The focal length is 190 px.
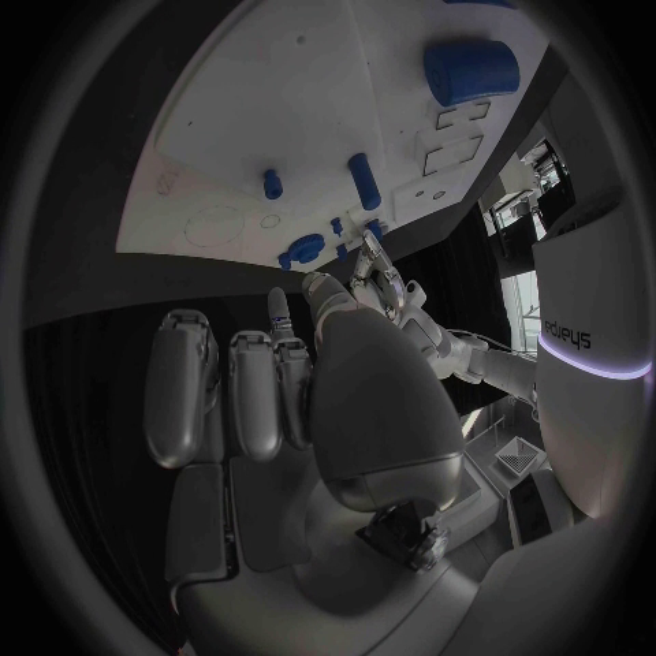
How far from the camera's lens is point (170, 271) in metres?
0.185

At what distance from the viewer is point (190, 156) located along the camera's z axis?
0.229 feet

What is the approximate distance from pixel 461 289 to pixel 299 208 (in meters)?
1.591

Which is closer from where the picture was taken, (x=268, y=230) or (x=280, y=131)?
(x=280, y=131)

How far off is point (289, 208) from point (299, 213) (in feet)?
0.054

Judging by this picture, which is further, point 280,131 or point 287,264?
point 287,264

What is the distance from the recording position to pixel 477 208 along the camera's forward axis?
42.81 inches

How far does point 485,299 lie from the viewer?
1122 millimetres

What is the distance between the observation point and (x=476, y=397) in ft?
3.577

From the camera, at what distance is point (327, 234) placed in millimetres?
285

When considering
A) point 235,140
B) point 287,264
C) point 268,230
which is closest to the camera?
point 235,140

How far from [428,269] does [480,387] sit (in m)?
0.860

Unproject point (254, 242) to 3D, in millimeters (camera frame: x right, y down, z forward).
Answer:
(-90, -88, 222)

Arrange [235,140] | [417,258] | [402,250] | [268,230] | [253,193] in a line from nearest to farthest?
1. [235,140]
2. [253,193]
3. [268,230]
4. [402,250]
5. [417,258]

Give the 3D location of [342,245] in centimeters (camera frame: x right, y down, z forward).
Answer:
(3.8, -12.9, 35.0)

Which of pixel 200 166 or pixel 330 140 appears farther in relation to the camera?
pixel 330 140

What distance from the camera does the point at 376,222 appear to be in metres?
0.273

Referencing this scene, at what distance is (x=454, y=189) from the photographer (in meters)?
0.226

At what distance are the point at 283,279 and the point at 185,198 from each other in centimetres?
32.8

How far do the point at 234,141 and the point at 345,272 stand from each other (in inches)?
21.15

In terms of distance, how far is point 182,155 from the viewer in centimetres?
6.6

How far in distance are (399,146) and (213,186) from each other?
17.2 cm

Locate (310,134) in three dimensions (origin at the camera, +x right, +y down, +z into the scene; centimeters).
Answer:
(-0.8, -9.9, 9.4)
